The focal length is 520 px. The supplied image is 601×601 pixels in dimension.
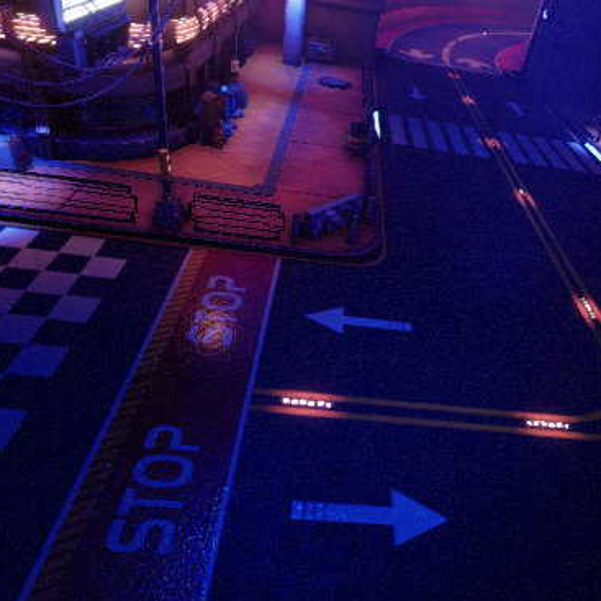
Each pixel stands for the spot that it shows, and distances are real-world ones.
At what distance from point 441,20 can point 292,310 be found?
57140mm

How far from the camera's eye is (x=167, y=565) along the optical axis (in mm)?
8960

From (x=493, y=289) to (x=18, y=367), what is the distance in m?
12.7

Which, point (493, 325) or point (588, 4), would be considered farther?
point (588, 4)

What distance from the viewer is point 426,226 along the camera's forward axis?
61.5ft

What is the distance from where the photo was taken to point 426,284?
1583cm

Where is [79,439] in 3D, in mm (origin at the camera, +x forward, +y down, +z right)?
(10808, 2641, -4102)

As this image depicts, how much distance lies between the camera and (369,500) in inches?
393

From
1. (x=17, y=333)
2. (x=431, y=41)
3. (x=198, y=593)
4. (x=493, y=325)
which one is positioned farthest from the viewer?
(x=431, y=41)

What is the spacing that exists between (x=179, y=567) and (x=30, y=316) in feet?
24.4

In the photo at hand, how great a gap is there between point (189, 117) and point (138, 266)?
9132 mm

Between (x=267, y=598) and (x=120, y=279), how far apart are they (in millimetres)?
9274

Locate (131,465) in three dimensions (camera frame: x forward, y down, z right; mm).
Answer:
(10397, 3062, -3031)

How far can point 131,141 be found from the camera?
20025 millimetres

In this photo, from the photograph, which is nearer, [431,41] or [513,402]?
[513,402]

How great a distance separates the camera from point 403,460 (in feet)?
35.1

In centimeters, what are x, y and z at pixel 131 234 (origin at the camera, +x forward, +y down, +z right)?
(1658, -199, -489)

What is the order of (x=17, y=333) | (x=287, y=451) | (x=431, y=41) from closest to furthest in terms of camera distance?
(x=287, y=451) → (x=17, y=333) → (x=431, y=41)

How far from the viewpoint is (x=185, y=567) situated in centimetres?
894

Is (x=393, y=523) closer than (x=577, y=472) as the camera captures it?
Yes

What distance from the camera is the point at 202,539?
30.5 ft

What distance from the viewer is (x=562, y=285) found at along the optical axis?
16.4 meters

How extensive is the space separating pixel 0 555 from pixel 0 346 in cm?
504
